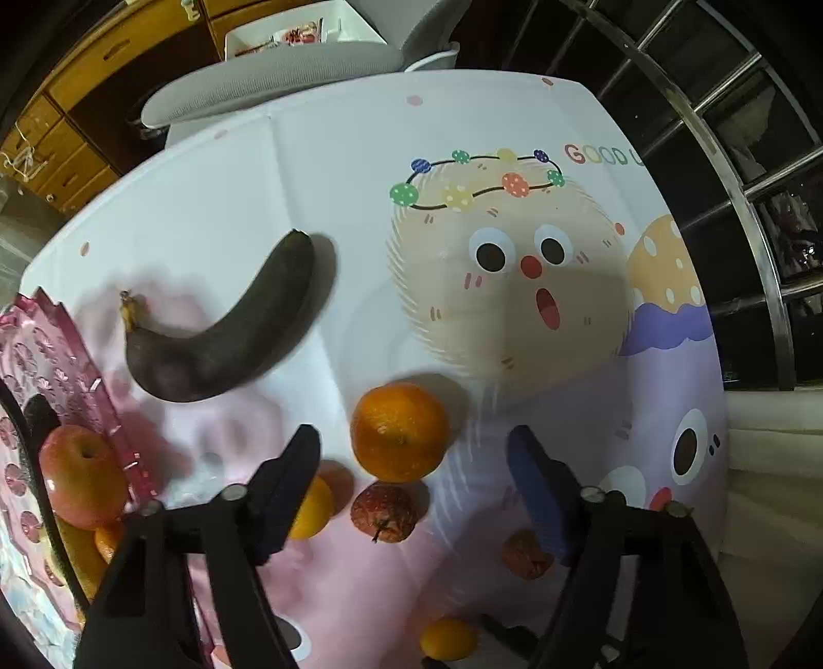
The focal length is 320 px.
Input: Can you estimate how wide the orange actually is?
Output: ~4.4 cm.
